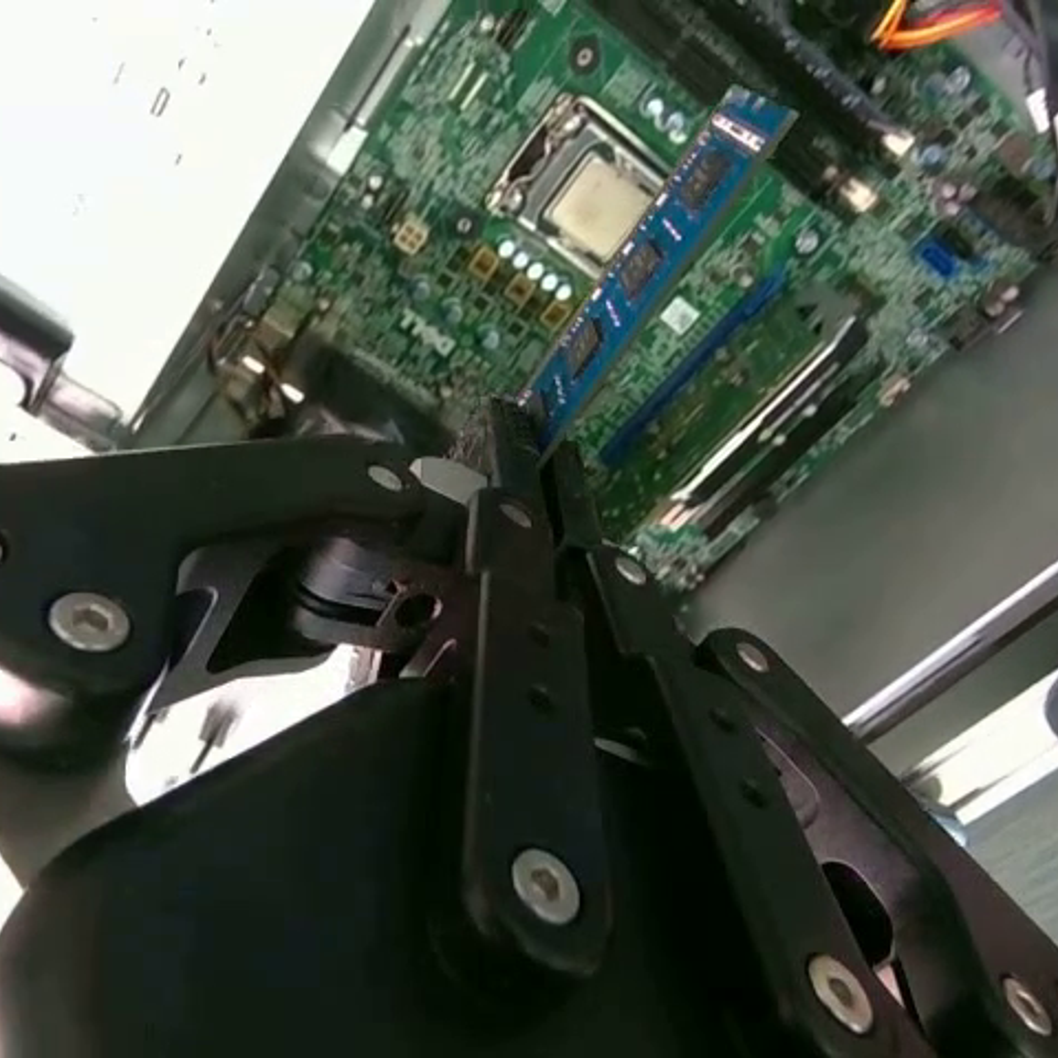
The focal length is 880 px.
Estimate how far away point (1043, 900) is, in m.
1.918
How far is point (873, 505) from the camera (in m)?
0.361
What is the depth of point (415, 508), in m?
0.115
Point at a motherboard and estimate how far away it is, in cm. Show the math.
Position in the image: (865, 252)
Edges: (388, 97), (921, 372)
Size in the image = √((921 − 388)² + (372 − 97)²) = 600 px
Real size ≈ 24.8 cm
Depth = focal length × real size ÷ size in the image = 880 × 24.8 ÷ 600 = 36.4 cm
